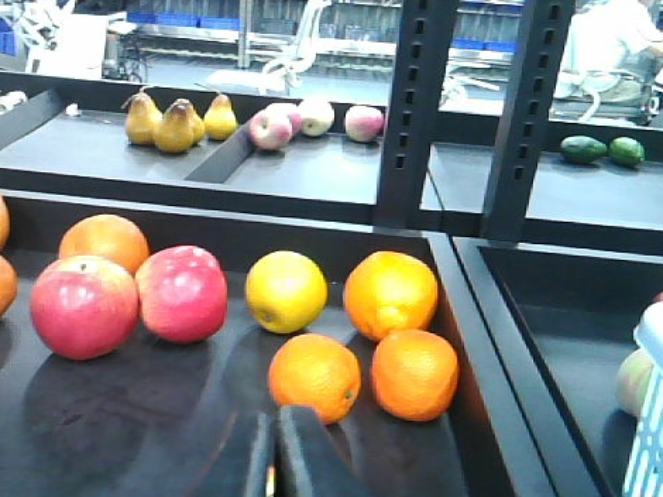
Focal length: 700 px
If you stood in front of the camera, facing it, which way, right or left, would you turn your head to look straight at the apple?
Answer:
Right.
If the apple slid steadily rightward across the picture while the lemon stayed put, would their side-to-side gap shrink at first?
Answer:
Yes.
